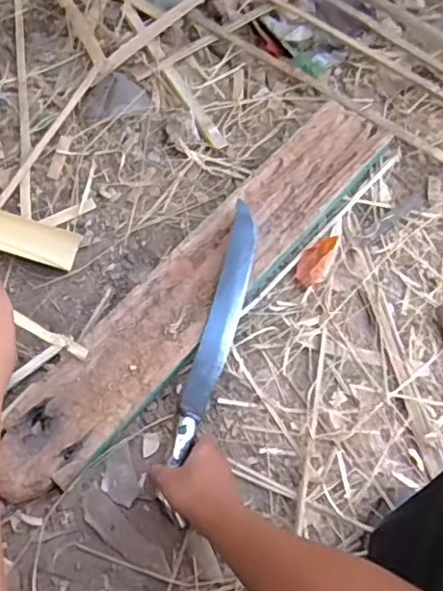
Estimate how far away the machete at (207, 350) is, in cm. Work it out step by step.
Opposite edges: (251, 213), (178, 467)
True size ≈ 32.3 cm
Size in the image = √((251 - 178)² + (467 - 213)²) = 264 px
Focal length ≈ 590 px
Depth = focal length · true size / size in the image = 590 · 32.3 / 264 = 72.2 cm
